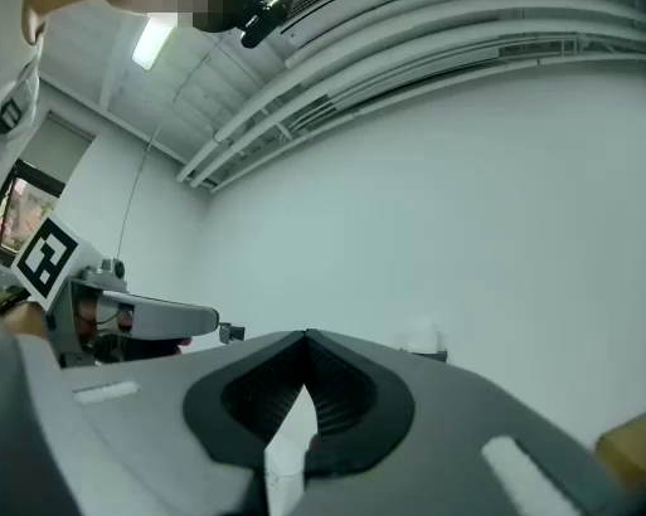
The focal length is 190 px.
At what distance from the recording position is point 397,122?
1.017 m

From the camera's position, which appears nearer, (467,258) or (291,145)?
(467,258)

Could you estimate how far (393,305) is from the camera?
78.3 cm

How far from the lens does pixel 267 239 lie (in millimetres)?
1336

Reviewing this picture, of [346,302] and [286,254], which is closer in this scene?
[346,302]

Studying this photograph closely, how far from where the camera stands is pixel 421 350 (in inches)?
26.45

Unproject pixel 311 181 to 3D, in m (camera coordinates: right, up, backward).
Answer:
(-0.075, 0.535, -1.264)

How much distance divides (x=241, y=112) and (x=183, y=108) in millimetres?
929

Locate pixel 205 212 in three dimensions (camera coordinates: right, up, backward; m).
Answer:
(-1.568, 0.597, -2.217)

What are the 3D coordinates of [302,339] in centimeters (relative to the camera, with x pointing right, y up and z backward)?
(-1.1, -4.7, -10.6)

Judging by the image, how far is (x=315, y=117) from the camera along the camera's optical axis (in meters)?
1.280

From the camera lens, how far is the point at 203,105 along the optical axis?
1.312 meters

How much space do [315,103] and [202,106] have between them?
1190 mm

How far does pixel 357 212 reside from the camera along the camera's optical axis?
3.300ft

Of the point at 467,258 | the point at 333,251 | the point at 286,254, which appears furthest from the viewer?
the point at 286,254

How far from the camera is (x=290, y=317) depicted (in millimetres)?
1036

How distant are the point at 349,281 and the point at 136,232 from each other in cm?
226.0

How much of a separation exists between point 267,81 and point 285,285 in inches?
66.86

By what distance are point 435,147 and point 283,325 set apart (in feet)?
4.203

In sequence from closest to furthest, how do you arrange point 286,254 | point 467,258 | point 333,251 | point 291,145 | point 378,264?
point 467,258 < point 378,264 < point 333,251 < point 286,254 < point 291,145

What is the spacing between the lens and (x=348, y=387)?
8.1cm

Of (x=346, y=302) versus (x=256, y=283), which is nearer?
(x=346, y=302)

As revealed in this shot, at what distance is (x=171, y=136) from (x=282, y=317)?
2.422 metres
